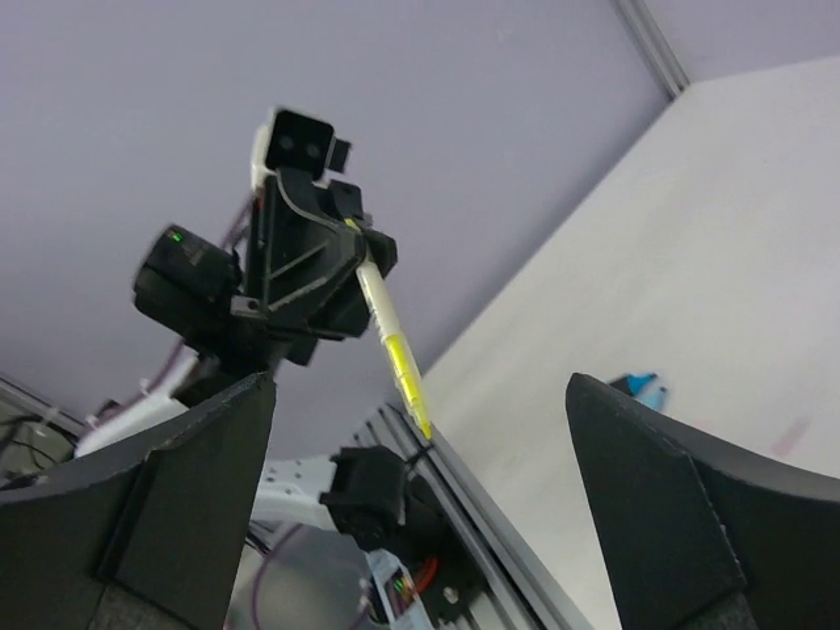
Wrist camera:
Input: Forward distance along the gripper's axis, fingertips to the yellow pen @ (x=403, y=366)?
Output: 2.4 centimeters
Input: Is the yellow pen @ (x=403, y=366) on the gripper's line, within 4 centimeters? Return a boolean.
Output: true
